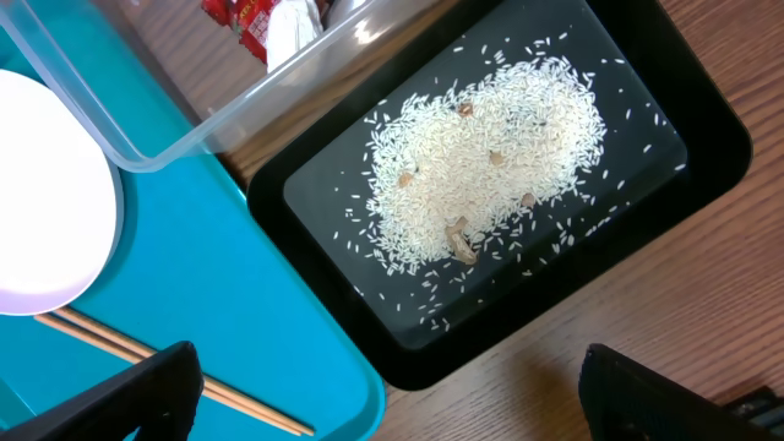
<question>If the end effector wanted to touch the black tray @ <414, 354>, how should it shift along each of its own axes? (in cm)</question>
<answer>Go 1.9 centimeters right, 15.3 centimeters down and 16.6 centimeters forward.</answer>
